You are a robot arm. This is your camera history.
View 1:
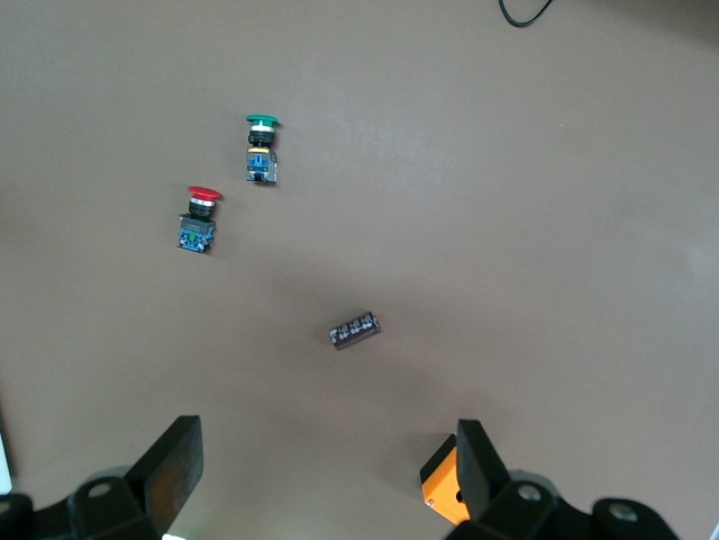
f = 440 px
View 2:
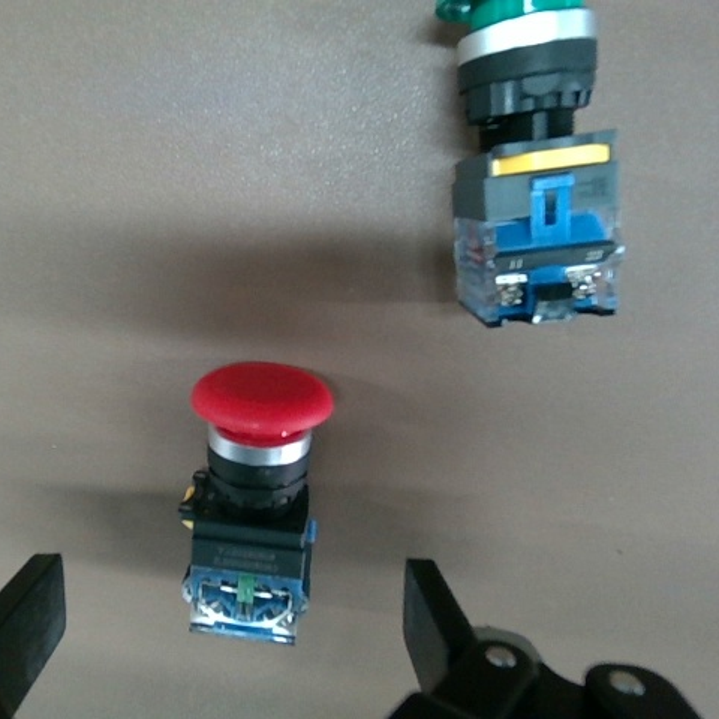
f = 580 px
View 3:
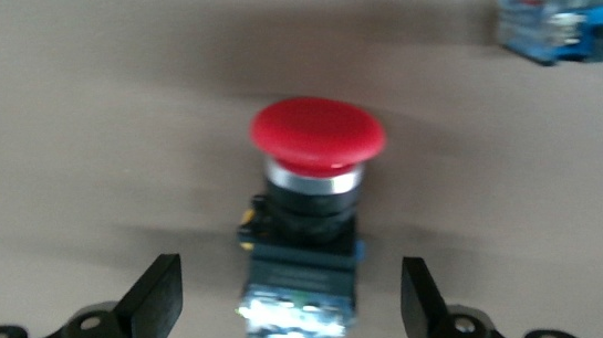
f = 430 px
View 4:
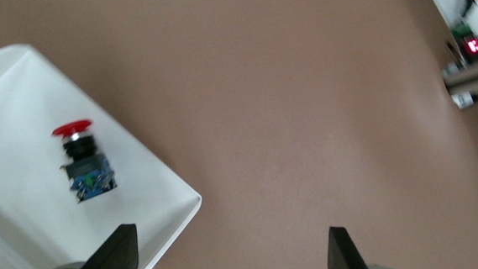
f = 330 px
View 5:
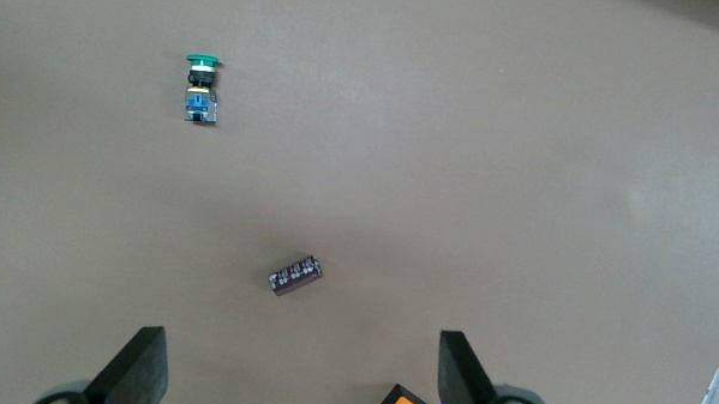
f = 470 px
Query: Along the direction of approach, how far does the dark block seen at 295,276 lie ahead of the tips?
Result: Approx. 40.0 cm
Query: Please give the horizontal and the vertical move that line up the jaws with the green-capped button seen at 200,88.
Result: Left by 14.4 cm and up by 11.3 cm
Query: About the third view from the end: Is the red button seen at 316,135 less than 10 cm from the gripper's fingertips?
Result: Yes
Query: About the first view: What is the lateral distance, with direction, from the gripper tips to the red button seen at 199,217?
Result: Left by 18.9 cm
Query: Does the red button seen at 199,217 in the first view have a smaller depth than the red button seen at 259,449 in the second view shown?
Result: No
